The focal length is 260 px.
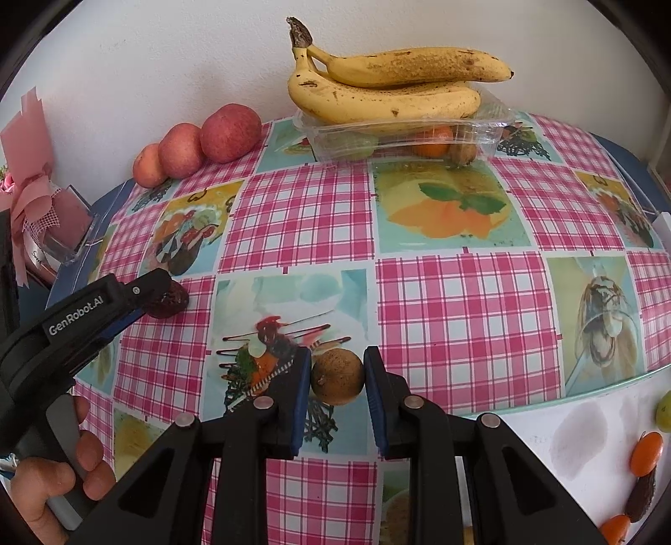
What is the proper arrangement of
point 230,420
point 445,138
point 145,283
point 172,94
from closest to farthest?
1. point 230,420
2. point 145,283
3. point 445,138
4. point 172,94

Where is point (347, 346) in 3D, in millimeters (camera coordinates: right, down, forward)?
(8, 35, 151)

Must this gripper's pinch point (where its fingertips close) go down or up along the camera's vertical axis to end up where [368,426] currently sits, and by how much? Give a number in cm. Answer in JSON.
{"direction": "down", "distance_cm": 4.1}

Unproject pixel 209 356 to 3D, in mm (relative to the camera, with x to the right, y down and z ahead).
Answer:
(-90, 50, 166)

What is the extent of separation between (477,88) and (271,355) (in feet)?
0.977

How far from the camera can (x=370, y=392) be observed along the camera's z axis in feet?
0.313

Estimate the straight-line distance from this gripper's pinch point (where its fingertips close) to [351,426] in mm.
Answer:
43

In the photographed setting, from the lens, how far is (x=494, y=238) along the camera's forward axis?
0.154m

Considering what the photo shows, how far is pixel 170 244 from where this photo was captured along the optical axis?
22.6 cm

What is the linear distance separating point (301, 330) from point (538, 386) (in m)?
0.158

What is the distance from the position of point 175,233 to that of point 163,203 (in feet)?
0.285

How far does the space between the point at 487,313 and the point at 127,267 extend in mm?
357

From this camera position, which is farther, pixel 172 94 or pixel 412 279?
pixel 172 94

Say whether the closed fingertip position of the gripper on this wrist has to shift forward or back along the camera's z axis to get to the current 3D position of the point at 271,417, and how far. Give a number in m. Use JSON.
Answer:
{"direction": "back", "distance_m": 0.056}

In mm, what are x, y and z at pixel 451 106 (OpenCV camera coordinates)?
(94, -146, 152)

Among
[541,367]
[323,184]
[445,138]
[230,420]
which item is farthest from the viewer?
[323,184]

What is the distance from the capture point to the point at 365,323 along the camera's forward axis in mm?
154

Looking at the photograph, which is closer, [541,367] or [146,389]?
[541,367]

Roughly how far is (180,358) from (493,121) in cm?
30.2

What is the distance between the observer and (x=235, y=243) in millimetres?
202

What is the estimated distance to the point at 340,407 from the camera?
0.449 ft

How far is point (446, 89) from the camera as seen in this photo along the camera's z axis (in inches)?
5.92

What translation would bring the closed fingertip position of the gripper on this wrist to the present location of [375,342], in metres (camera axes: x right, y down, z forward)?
(0.023, -0.004, 0.019)

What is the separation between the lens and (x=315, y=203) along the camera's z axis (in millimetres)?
201

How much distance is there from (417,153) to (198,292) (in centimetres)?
22.5

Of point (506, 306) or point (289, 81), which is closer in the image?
point (506, 306)

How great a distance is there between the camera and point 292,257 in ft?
0.598
